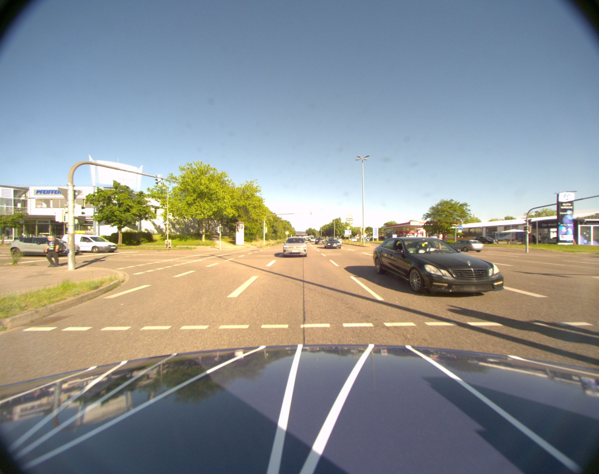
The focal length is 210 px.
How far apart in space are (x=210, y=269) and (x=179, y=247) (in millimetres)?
24179

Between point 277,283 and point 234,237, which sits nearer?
point 277,283

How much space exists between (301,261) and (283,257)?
143 inches

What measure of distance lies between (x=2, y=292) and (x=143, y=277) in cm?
357

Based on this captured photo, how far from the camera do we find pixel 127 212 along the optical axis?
28736 millimetres

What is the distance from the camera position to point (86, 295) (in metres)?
5.87

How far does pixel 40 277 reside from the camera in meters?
9.05

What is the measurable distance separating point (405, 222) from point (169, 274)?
74.6 metres

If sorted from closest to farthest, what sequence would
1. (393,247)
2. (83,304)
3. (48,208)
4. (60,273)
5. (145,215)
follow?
(83,304), (393,247), (60,273), (145,215), (48,208)

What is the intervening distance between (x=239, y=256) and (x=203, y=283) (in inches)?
422

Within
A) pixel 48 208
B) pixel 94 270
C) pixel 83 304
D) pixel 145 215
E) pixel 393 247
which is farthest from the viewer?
pixel 48 208

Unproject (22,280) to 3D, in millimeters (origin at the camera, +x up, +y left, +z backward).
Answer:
(-1659, 11197, -8464)

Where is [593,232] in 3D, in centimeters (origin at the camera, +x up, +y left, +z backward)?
(127, -5039, -3617)

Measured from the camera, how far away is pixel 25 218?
124 feet

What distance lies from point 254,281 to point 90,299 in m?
4.60

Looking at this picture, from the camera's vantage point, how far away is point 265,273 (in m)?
10.0

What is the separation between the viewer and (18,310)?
450 centimetres

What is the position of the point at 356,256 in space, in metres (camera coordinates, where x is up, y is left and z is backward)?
(-1.40, -4.51, -17.02)

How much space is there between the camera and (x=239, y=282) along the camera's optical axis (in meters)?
8.05

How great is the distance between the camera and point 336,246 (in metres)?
27.8

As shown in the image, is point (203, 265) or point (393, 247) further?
point (203, 265)

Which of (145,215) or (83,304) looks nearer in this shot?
(83,304)

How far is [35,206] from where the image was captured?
39.8 m
